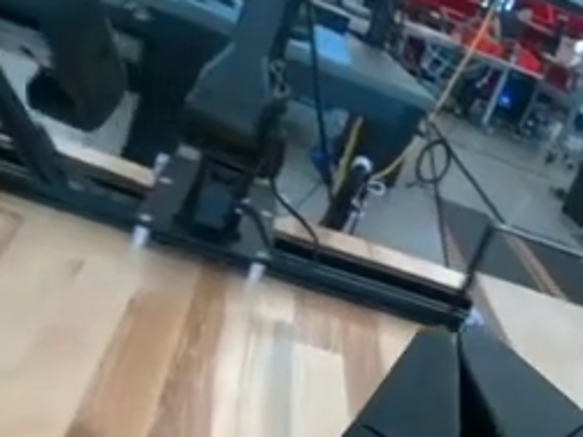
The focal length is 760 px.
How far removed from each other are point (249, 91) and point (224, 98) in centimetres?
2.4

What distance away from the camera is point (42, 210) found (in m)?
0.69

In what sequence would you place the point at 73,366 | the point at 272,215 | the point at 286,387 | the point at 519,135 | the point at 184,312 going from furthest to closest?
1. the point at 519,135
2. the point at 272,215
3. the point at 184,312
4. the point at 286,387
5. the point at 73,366

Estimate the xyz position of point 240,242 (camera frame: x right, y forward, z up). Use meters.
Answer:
(-0.046, 0.719, -0.023)

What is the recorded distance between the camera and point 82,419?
45.1 centimetres

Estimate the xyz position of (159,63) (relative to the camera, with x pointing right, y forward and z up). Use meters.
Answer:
(-0.193, 1.154, 0.230)

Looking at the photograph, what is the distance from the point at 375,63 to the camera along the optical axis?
1.39 m

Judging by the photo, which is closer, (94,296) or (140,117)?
(94,296)

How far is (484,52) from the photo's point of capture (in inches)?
188.33

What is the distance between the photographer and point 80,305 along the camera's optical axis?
22.26 inches

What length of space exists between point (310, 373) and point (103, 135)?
705mm

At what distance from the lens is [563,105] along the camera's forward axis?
476.2cm

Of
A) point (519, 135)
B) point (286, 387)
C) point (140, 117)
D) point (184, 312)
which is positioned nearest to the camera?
point (286, 387)

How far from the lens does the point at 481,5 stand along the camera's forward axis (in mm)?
4711

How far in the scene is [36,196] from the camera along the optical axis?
701 mm

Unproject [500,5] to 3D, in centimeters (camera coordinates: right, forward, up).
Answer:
(133.9, 469.7, 135.5)

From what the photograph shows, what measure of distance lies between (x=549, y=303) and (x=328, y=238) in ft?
1.33

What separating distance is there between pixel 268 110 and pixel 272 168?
2.62 inches

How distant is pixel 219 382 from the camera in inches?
20.85

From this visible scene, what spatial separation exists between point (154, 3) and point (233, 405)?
79.4cm

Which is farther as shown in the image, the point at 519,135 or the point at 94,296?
the point at 519,135

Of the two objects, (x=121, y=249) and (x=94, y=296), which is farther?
(x=121, y=249)

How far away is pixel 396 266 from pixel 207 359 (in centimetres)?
31.0
